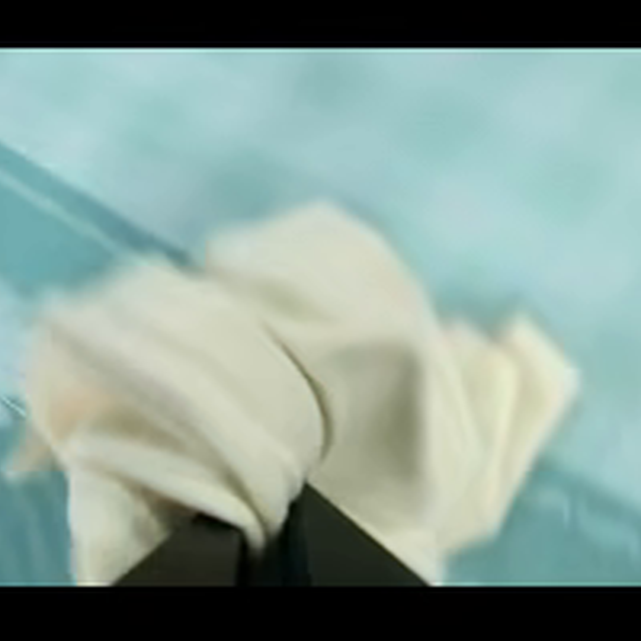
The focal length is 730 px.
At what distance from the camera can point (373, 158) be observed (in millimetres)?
432

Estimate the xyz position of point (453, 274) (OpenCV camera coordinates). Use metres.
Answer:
(0.072, -0.025, 0.410)

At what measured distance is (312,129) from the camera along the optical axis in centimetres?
44.3

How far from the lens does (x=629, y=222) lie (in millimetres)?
396

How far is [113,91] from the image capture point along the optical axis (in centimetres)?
48.0

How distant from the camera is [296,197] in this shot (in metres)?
0.44

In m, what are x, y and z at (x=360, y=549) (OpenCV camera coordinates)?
(0.008, 0.046, 0.145)

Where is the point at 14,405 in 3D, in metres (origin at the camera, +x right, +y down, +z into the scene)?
(-0.195, 0.054, 0.452)

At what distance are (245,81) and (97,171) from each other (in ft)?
0.36

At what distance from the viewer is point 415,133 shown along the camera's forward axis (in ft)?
1.41

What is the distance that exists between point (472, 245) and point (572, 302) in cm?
6.0

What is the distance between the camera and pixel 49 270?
1.520 ft

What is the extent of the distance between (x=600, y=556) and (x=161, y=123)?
0.35 m

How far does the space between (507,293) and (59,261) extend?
27.5cm

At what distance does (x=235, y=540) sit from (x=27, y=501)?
1.106 feet

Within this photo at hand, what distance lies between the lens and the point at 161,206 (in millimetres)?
455

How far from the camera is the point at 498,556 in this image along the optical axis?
1.236 feet

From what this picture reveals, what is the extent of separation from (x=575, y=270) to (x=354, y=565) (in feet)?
0.98
